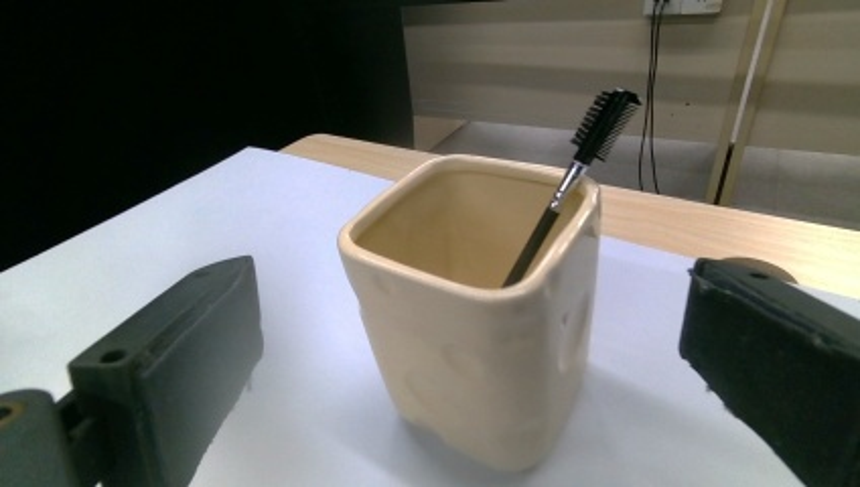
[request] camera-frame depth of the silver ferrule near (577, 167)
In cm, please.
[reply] 16.3 cm
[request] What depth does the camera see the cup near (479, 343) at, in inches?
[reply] 5.4 in
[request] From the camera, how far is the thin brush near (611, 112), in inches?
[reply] 6.0 in
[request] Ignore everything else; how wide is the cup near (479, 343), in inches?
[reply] 3.7 in
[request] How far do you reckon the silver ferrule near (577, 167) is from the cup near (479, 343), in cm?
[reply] 7.6 cm
